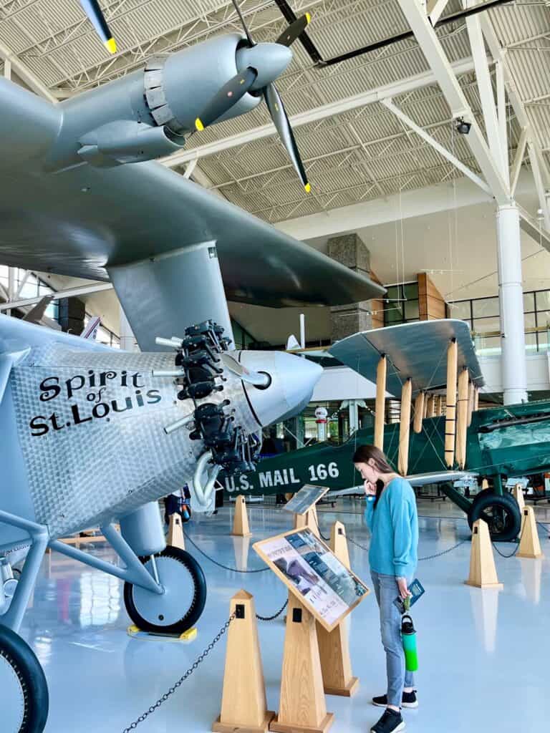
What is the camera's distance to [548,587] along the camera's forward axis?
255 inches

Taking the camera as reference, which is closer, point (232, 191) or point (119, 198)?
point (119, 198)

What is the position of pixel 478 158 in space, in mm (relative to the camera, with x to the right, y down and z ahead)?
(4058, -4144, 12203)

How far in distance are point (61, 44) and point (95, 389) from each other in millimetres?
14383

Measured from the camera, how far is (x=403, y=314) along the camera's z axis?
22297 millimetres

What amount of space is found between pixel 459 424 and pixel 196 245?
4.60 metres

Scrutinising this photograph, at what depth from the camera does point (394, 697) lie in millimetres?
3137

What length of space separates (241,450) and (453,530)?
897cm

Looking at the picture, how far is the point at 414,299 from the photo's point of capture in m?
22.0

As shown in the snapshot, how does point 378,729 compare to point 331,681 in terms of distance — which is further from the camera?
point 331,681

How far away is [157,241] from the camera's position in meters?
6.87

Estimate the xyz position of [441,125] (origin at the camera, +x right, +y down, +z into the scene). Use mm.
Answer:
(4321, -6253, 15898)

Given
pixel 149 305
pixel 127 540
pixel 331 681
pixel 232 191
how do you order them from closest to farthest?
1. pixel 331 681
2. pixel 127 540
3. pixel 149 305
4. pixel 232 191

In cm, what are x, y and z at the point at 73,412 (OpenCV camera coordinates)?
(-107, 25, 326)

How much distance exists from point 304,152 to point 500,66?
19.9ft

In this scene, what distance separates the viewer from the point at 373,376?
30.0 ft

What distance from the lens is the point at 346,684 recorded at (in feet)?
11.8

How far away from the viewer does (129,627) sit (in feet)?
16.2

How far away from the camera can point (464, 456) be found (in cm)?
870

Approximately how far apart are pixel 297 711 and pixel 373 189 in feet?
56.2

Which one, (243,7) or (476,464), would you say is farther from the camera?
(243,7)

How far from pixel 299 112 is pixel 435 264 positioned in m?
7.43

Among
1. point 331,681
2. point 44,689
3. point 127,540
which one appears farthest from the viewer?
point 127,540
